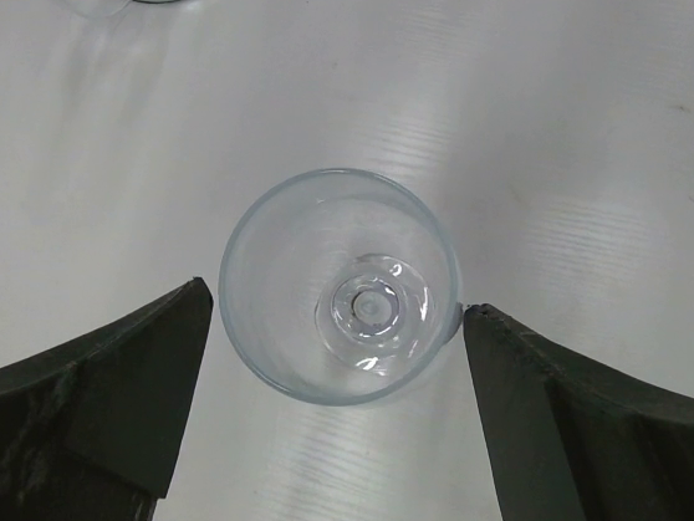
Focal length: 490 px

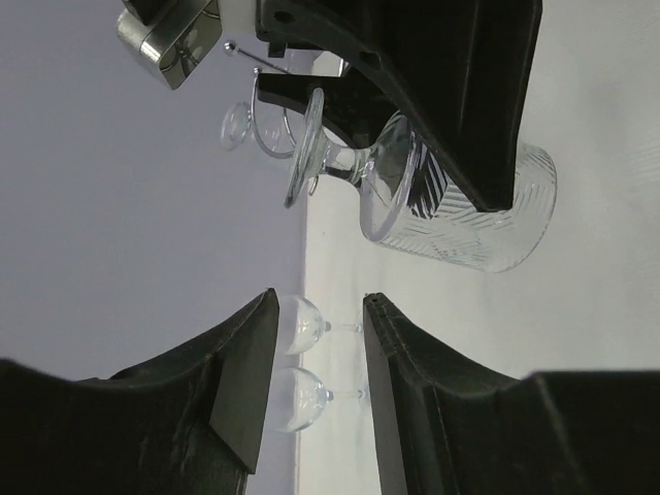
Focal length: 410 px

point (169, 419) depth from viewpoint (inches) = 3
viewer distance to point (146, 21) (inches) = 6
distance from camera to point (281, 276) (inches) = 30
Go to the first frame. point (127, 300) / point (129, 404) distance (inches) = 10
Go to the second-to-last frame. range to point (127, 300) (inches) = 13
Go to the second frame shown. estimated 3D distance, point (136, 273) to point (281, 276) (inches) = 10
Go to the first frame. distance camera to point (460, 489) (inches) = 12
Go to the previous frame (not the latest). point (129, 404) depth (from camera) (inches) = 4
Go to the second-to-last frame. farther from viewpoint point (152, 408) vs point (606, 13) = point (606, 13)
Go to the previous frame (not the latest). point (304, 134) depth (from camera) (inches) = 13
